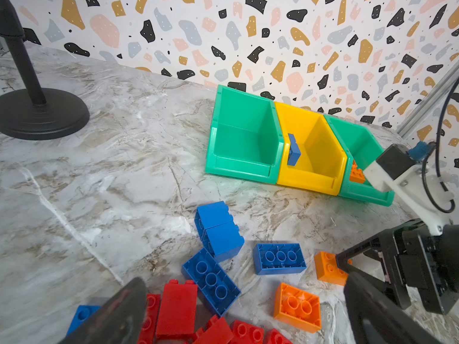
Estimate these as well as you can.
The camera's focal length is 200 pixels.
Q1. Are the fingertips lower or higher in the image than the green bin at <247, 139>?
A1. lower

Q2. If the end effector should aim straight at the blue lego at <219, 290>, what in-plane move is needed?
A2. 0.027m left; 0.115m down

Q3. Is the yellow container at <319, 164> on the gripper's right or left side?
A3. right

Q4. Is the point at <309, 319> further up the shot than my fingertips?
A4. no

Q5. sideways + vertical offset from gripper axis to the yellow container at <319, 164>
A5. 0.156m right; 0.091m down

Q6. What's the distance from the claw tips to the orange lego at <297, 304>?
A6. 0.163m

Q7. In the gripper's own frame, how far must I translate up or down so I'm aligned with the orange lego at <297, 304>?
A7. 0.134m down

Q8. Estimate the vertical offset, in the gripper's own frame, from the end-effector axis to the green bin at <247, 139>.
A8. 0.053m down

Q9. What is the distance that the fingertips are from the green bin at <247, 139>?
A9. 0.363m

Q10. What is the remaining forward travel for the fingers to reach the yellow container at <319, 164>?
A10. 0.319m

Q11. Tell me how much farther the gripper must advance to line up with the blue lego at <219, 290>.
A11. 0.076m

